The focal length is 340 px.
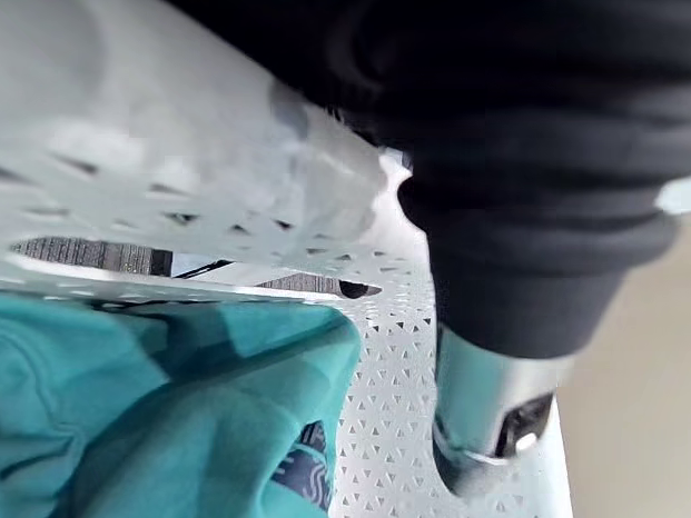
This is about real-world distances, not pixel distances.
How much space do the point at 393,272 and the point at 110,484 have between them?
10.7cm

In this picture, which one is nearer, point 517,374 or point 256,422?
point 517,374

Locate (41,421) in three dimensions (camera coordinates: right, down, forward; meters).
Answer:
(-0.088, 0.047, 0.096)

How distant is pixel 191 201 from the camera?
6.2 centimetres

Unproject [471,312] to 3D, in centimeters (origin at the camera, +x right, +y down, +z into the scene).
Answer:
(2.6, 1.1, 6.9)

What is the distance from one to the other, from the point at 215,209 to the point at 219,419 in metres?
0.082

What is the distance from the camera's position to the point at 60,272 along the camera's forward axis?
8.0 centimetres

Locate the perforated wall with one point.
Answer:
(387, 440)

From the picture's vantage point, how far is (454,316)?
73 mm

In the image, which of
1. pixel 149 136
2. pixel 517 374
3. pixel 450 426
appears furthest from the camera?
pixel 450 426

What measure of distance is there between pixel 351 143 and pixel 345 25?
1.9 centimetres

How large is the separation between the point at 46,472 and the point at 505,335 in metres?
0.129

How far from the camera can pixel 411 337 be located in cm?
24.5

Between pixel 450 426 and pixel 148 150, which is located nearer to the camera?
pixel 148 150

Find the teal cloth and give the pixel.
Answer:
[152,419]

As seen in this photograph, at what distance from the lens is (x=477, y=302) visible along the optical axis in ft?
0.219

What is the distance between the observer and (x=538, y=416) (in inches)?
3.21

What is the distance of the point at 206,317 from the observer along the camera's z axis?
0.425 ft

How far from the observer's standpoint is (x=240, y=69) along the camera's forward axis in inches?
2.00
